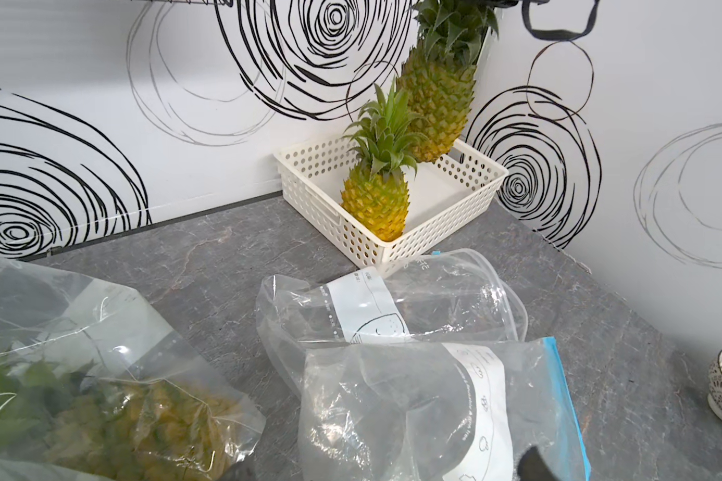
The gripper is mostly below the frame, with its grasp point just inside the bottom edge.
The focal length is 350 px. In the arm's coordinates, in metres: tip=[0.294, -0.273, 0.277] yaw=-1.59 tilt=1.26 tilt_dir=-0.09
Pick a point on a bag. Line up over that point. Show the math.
Bag: at (385, 475)
Where the gripper would land: below the image
Error right in the image ≈ 0.034 m
Error up in the image ≈ 0.049 m
Image right, in the arm's axes = (cos(yaw), sin(yaw)) = (cos(-1.59), sin(-1.59)) = (-0.019, -1.000)
Image up, in the arm's axes = (-sin(yaw), cos(yaw)) = (1.000, -0.019)
Move = error right * image right + error up * image up = 0.034 * (-0.019, -1.000) + 0.049 * (1.000, -0.019) = (0.048, -0.035) m
New position = tip + move = (0.294, -0.273) + (0.048, -0.035) = (0.342, -0.308) m
Distance to move = sqrt(0.048^2 + (-0.035)^2) = 0.059 m
Already lined up (within 0.02 m)? 0.059 >= 0.02, so no
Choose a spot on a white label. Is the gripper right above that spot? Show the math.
White label: at (371, 321)
Where the gripper would land: below the image
Error right in the image ≈ 0.033 m
Error up in the image ≈ 0.222 m
Image right, in the arm's axes = (cos(yaw), sin(yaw)) = (cos(-1.59), sin(-1.59)) = (-0.019, -1.000)
Image up, in the arm's axes = (-sin(yaw), cos(yaw)) = (1.000, -0.019)
Move = error right * image right + error up * image up = 0.033 * (-0.019, -1.000) + 0.222 * (1.000, -0.019) = (0.221, -0.037) m
New position = tip + move = (0.294, -0.273) + (0.221, -0.037) = (0.515, -0.310) m
Distance to move = sqrt(0.221^2 + (-0.037)^2) = 0.224 m
Lined up (within 0.02 m)? 0.224 >= 0.02, so no
